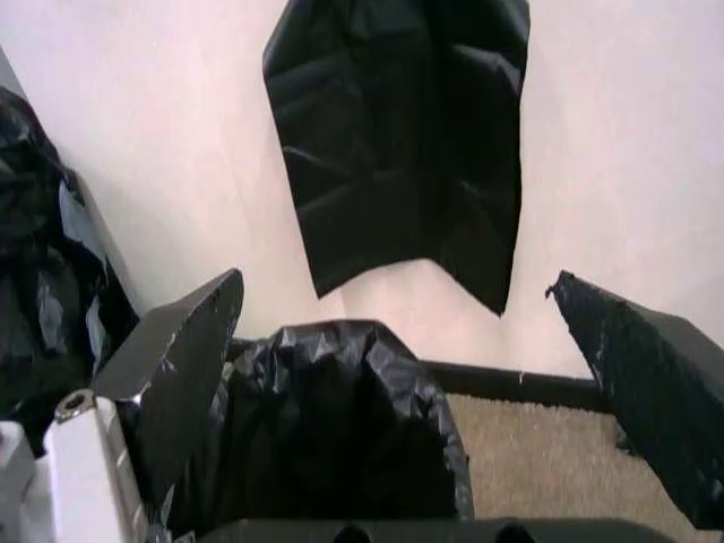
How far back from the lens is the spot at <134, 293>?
75.2 centimetres from the camera.

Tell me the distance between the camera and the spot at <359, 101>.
The spot at <359, 101> sits about 42.2 centimetres away.

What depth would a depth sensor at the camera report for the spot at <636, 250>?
45.1 centimetres or so.

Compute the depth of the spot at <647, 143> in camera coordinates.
39.2 centimetres, roughly.

